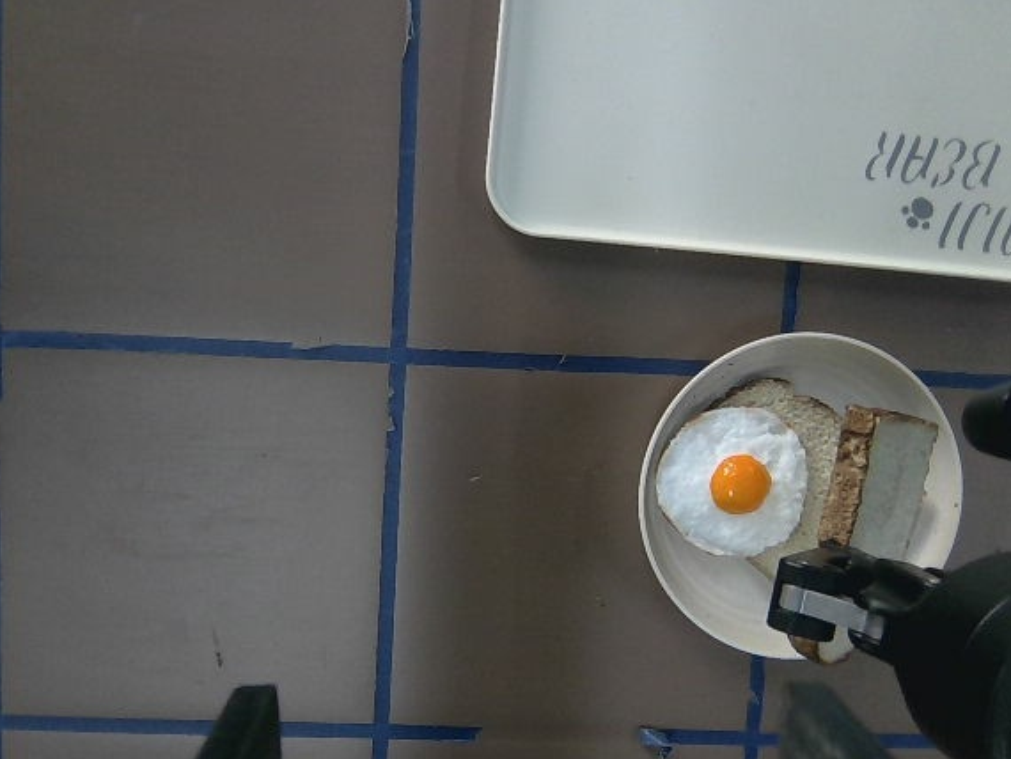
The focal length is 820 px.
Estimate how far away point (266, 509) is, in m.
0.51
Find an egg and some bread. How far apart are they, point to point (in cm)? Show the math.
Egg: at (731, 479), depth: about 48.4 cm
Bread: at (806, 415), depth: about 49.9 cm
Difference across the image: about 6.3 cm
Depth difference = 49.9 - 48.4 = 1.5 cm
Straight-line distance = sqrt(difference across the image^2 + depth difference^2) = sqrt(6.3^2 + 1.5^2) = 6.5 cm
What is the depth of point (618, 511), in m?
0.52
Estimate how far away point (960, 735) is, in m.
0.24
